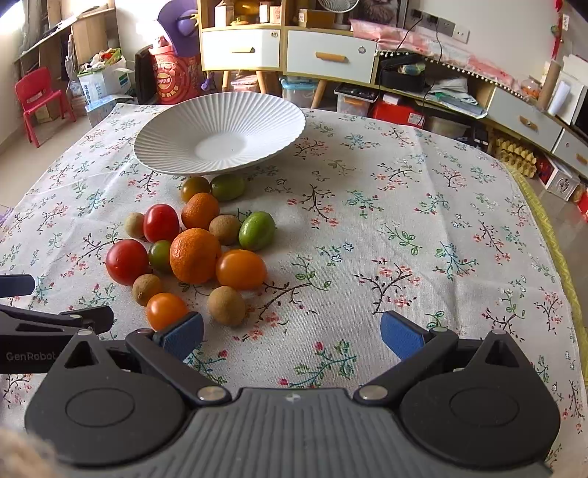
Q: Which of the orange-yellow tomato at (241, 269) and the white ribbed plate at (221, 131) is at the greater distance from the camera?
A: The white ribbed plate
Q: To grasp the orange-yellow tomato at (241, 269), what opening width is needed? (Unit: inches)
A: 1.4 inches
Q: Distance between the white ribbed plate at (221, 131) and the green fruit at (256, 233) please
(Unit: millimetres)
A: 204 millimetres
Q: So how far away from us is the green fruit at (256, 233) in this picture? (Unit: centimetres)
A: 21.8 centimetres
